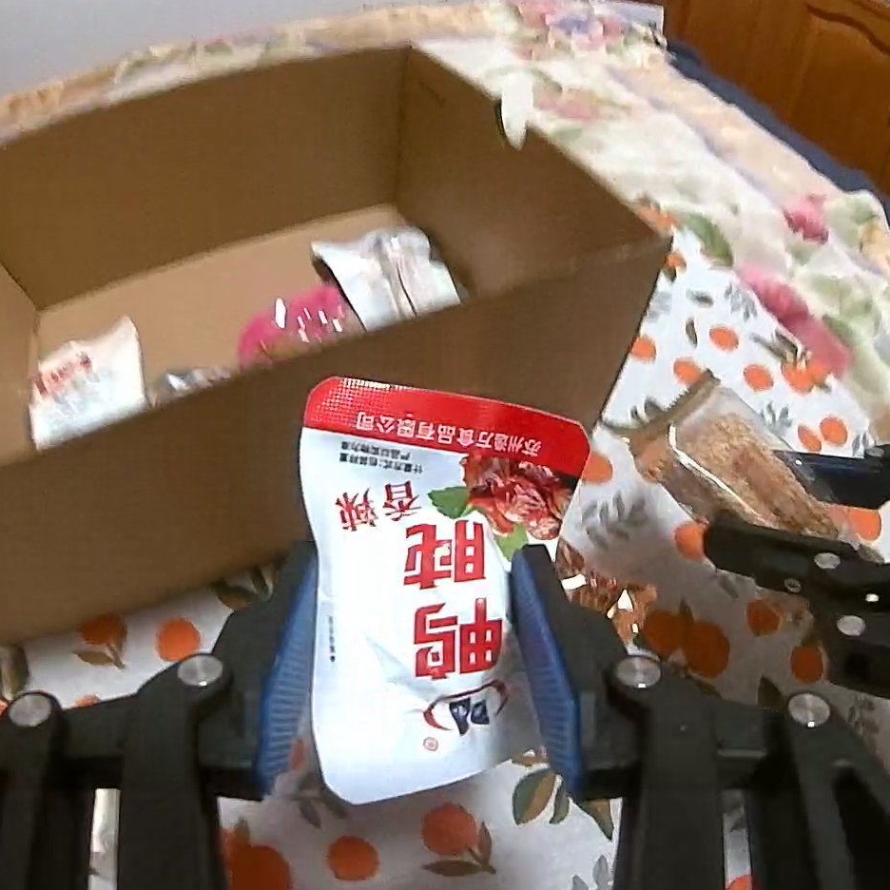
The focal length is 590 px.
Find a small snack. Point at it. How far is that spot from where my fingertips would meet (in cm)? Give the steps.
Where the fingertips would meet: pixel (421, 563), depth ≈ 13.1 cm
Small snack: pixel (314, 318), depth ≈ 28.5 cm
Ahead = object depth − fingertip depth = 28.5 − 13.1 = 15.4 cm
Right of the fingertips ≈ -5.4 cm
Down from the fingertips ≈ -8.1 cm
Total distance = √(ahead² + right² + down²) = √(15.4² + (-5.4)² + (-8.1)²) = 18.2 cm
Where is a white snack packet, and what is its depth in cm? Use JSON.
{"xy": [425, 490], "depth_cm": 13.3}
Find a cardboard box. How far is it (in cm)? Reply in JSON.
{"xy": [171, 210], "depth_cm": 33.1}
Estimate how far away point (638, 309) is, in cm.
21.3
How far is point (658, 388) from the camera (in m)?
0.311
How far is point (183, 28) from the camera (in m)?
1.246
